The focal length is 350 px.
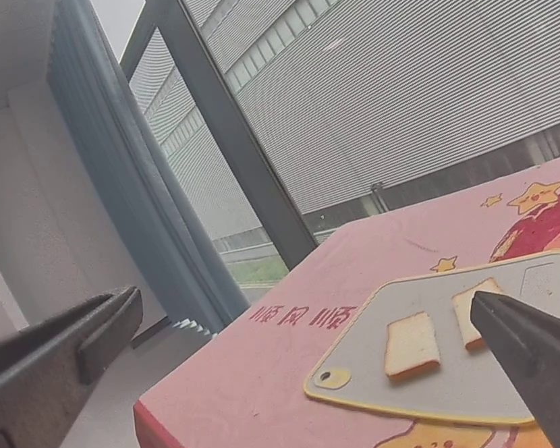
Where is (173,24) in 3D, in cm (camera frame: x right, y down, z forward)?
(-51.0, -87.9, 139.9)

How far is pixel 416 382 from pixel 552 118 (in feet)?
2.672

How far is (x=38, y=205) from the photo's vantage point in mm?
2874

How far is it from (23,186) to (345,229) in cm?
316.9

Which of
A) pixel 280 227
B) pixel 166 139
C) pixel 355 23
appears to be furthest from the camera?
pixel 166 139

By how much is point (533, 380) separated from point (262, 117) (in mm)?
1488

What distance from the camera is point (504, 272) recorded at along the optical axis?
347 millimetres

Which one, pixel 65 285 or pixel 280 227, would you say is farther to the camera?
pixel 65 285

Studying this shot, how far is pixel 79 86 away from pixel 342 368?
98.77 inches

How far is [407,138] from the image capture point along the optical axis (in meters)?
1.054

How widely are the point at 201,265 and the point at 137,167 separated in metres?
0.665

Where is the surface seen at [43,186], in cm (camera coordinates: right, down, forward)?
(-212.2, -22.7, 287.1)

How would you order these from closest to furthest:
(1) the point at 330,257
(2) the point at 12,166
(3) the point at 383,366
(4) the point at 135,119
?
1. (3) the point at 383,366
2. (1) the point at 330,257
3. (4) the point at 135,119
4. (2) the point at 12,166

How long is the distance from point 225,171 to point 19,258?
231.0cm

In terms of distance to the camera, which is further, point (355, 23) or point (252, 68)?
point (252, 68)

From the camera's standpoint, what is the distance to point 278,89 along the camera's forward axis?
1.319 m

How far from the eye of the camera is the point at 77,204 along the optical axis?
299.7 cm

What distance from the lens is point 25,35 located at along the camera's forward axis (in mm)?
2140

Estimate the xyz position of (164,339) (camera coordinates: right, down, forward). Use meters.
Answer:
(-1.001, 1.038, 3.114)

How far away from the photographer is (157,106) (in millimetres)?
1987

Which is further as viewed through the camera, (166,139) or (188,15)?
(166,139)

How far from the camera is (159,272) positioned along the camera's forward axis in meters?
2.521

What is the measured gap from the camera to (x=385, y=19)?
872 mm
